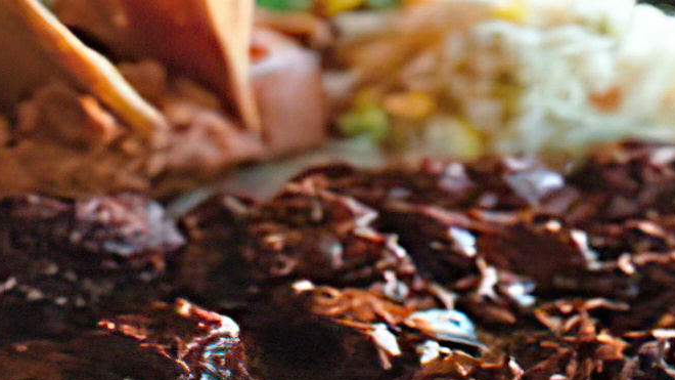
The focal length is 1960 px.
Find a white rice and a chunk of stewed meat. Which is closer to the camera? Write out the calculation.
White rice: pixel (554, 75), depth ~ 41.8 cm
Chunk of stewed meat: pixel (287, 247), depth ~ 35.4 cm
Compare the depths: 35.4 < 41.8
Closer to the camera: chunk of stewed meat
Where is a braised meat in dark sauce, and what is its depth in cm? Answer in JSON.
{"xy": [436, 375], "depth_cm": 32.2}
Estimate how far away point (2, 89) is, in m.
0.395
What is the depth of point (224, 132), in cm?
40.2
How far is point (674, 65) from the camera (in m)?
0.417
